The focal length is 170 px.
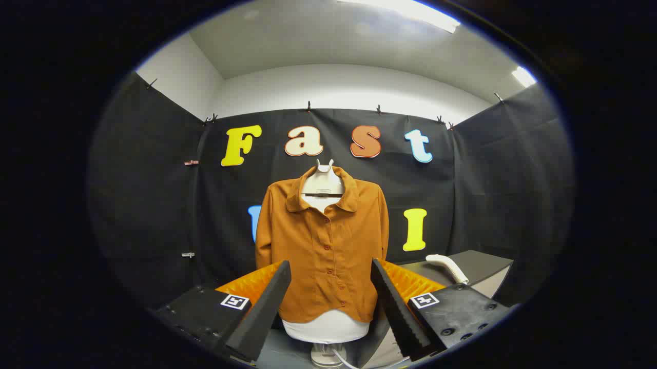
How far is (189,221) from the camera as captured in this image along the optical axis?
0.785 meters

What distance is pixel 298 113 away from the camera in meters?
1.018

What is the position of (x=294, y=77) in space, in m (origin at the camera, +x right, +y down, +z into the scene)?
(-0.337, -1.192, 1.151)

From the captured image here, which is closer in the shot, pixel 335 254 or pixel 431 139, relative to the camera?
pixel 335 254

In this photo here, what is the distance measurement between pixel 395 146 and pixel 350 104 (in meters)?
0.498

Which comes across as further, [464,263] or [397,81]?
[397,81]

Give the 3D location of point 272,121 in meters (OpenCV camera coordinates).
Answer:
(-0.399, -0.541, 0.991)

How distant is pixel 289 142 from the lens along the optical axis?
966 millimetres

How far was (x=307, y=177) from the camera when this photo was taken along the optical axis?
556 millimetres

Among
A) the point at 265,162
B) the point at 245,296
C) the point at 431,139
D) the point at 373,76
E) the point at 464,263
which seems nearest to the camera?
the point at 245,296

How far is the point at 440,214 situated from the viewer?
97.2 cm

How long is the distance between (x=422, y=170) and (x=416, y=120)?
487mm

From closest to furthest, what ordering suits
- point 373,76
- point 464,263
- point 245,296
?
point 245,296 → point 464,263 → point 373,76

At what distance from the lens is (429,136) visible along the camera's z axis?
1.058m

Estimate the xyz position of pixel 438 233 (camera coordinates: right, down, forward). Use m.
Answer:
(0.724, 0.332, 0.951)

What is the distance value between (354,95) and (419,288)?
1434mm

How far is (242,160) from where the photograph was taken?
92.5 centimetres

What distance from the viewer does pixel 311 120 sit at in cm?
101.3

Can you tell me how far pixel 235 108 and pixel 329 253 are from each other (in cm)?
138.5

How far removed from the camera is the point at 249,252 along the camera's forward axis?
841mm

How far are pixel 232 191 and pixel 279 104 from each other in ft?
2.658

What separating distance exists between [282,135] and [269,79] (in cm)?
84.3

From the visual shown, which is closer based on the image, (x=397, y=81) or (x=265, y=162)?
(x=265, y=162)
